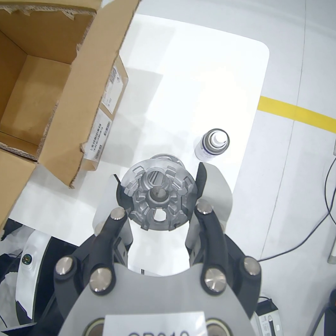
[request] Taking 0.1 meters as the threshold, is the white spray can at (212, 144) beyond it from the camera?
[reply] Yes
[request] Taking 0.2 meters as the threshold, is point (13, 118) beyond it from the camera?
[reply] Yes
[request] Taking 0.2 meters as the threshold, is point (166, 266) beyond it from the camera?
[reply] Yes
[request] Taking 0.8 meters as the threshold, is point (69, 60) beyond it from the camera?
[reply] No
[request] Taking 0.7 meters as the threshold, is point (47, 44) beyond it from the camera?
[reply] No
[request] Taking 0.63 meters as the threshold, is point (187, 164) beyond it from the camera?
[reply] No
